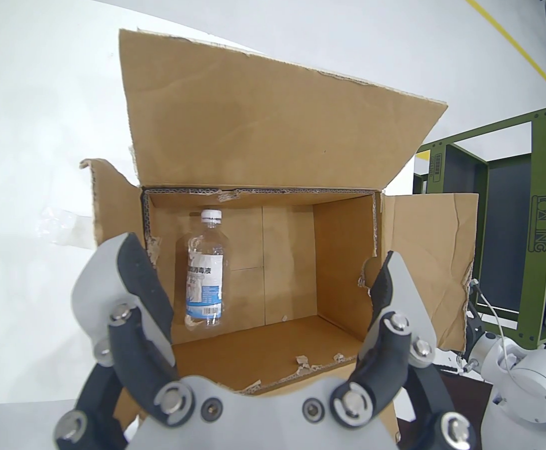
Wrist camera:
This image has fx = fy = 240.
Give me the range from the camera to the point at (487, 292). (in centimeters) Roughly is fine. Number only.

98

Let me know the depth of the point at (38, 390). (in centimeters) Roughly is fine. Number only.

29

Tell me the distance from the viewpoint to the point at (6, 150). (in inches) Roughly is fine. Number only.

11

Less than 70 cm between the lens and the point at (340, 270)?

Yes

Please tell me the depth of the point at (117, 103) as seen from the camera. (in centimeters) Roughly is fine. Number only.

35

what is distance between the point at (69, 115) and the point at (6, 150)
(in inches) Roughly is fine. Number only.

4

